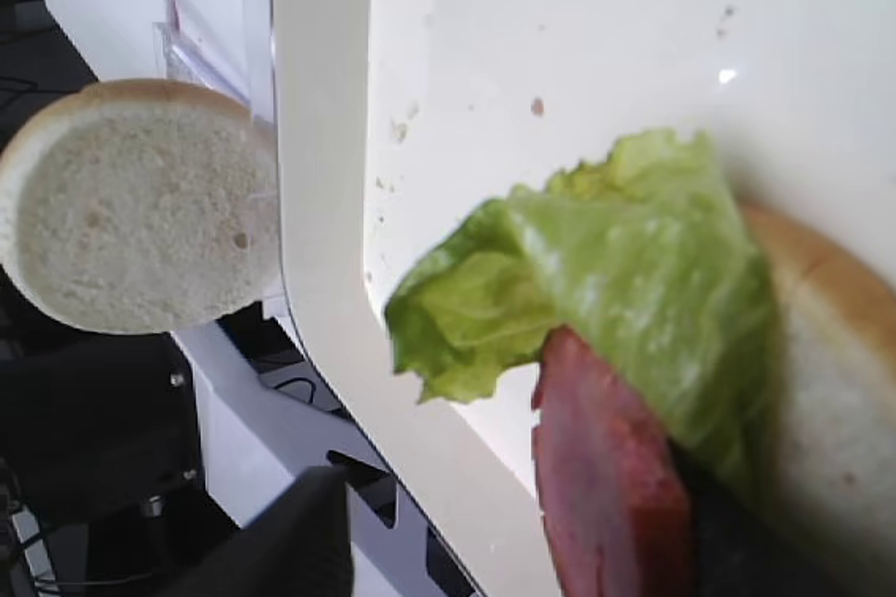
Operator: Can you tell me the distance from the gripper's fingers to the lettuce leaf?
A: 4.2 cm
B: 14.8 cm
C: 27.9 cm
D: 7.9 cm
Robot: A
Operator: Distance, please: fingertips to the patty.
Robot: 1.6 cm
